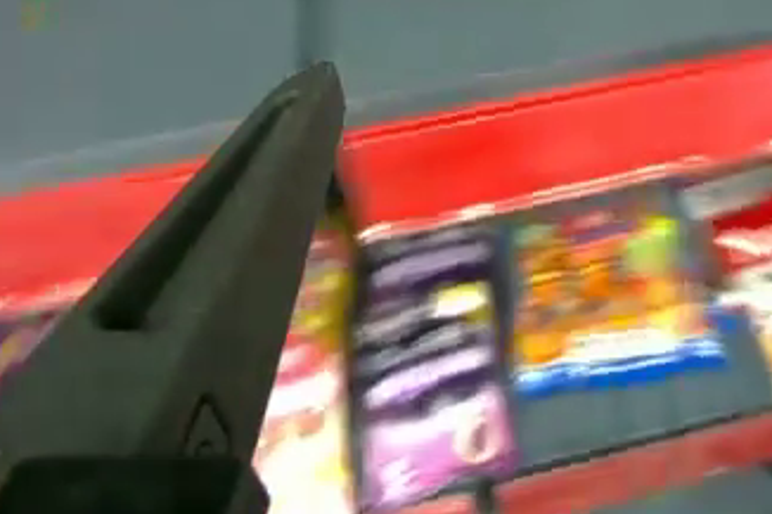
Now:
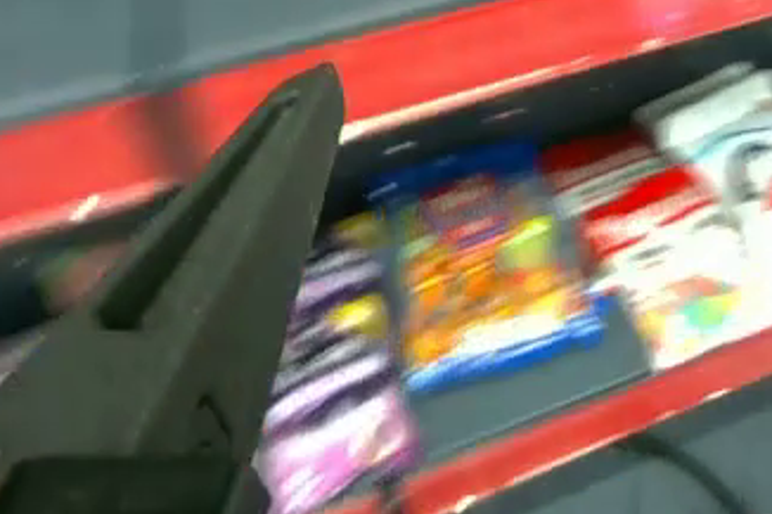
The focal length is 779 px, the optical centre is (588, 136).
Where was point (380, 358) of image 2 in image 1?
[486, 352]
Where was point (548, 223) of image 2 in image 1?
[673, 226]
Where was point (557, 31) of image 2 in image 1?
out of view
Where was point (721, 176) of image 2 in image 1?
out of view
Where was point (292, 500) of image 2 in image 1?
[386, 493]
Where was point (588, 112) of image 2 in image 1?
hidden
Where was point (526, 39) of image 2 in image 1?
[754, 107]
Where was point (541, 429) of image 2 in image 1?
[649, 453]
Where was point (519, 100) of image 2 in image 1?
hidden
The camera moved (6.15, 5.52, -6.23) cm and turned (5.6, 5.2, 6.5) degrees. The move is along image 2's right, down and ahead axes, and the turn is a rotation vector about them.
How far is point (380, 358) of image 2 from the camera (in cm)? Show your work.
Match in image 1: (486, 352)
Lens distortion: small
Corrected for the turn = (486, 352) rotated by (-5.6, -5.2, -6.5) degrees = (439, 455)
Parallax in y = 455 - 358 = 97 px
Pixels from centre = 455 - 136 = 319 px
Depth = (focal length * move down - pixels from centre * move ahead) / parallax = (779 * 5.52 - 319 * (-6.23)) / 97 = (4300.08 - (-1987.37)) / 97 = 6287.45 / 97 = 64.8 cm
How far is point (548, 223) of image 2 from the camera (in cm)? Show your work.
Match in image 1: (673, 226)
Lens distortion: small
Corrected for the turn = (673, 226) rotated by (-5.6, -5.2, -6.5) degrees = (617, 297)
Parallax in y = 297 - 223 = 74 px
Pixels from centre = 297 - 136 = 161 px
Depth = (focal length * move down - pixels from centre * move ahead) / parallax = (779 * 5.52 - 161 * (-6.23)) / 74 = (4300.08 - (-1003.03)) / 74 = 5303.11 / 74 = 71.7 cm
